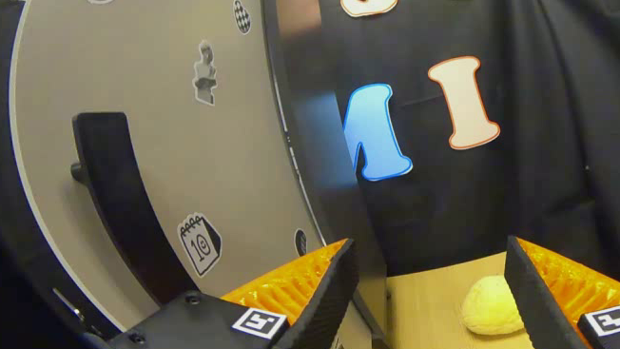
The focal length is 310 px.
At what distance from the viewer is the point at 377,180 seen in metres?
0.906

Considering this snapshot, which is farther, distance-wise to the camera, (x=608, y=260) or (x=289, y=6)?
(x=608, y=260)

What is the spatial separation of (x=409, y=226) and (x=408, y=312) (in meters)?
0.330

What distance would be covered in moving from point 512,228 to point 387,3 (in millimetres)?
948

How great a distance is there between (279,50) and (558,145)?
0.817 meters

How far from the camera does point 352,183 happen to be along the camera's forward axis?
660 mm

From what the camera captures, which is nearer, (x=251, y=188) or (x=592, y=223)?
(x=251, y=188)

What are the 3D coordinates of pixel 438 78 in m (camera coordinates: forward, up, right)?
(0.808, 0.327, 0.378)

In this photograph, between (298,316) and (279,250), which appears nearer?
(298,316)

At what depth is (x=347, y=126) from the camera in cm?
88.1

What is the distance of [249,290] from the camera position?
11.4 cm

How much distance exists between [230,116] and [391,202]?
725 millimetres

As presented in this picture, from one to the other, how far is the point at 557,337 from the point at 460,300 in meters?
0.723

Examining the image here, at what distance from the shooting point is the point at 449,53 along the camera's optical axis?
2.581 ft

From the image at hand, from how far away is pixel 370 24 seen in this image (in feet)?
2.764

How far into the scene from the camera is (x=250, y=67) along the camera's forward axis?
0.329 m

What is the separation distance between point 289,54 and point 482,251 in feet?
2.925

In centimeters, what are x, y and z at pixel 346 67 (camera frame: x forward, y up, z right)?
(86.6, 36.2, 9.9)

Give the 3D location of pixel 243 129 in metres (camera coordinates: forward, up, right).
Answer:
(0.302, 0.047, -0.069)

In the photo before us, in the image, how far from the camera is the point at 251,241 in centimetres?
27.3

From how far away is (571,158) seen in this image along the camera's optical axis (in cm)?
63.4

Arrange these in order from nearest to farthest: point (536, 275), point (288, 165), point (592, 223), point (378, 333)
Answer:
point (536, 275)
point (288, 165)
point (378, 333)
point (592, 223)

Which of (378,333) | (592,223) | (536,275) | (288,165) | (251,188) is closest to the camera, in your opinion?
(536,275)
